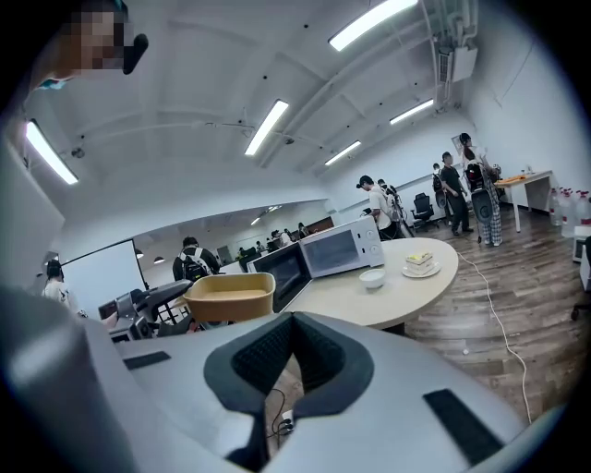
| camera-to-point column 363, row 223 distance | 0.61 metres |
| point column 404, row 284 or point column 406, row 146 farther away | Point column 406, row 146 |
| spatial distance point column 404, row 284 to point column 409, row 184 | 4.71 metres |
| Euclidean distance point column 259, row 149 to point column 406, row 146 | 4.36 metres |
| point column 291, row 134 range from camera | 2.85 metres |
| spatial distance point column 291, row 134 to point column 356, row 142 | 1.76 metres |
